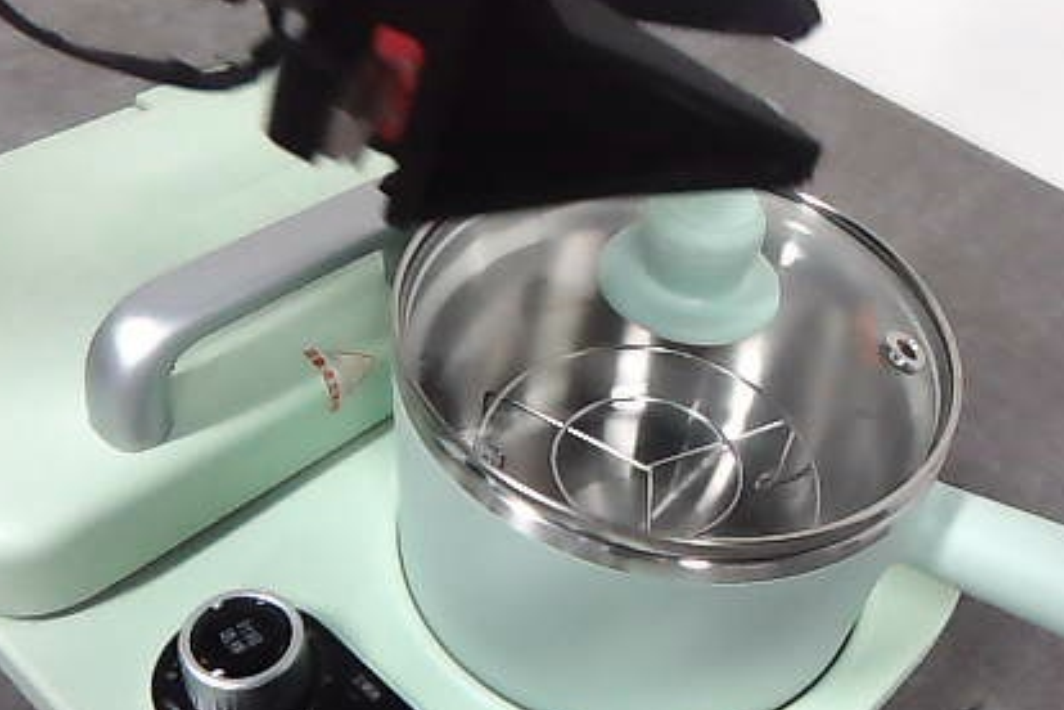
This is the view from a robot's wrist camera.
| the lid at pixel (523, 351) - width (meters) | 0.08 |
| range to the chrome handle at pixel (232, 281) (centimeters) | 33 |
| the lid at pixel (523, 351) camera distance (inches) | 14 |
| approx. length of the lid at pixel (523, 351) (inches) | 6 |
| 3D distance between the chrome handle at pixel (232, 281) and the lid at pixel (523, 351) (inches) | 3 |
